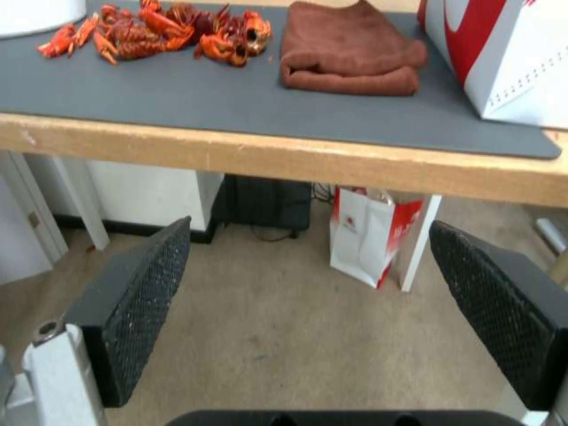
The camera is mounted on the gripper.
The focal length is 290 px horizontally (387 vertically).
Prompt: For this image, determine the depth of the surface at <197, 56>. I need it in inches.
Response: 13.6 inches

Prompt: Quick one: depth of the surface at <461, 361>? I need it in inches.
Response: 37.1 inches

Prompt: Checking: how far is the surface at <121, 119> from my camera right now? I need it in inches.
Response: 9.5 inches

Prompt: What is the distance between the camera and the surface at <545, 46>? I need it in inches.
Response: 8.4 inches

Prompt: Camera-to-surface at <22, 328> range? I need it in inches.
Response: 40.4 inches

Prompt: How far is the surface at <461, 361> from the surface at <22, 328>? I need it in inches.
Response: 60.1 inches

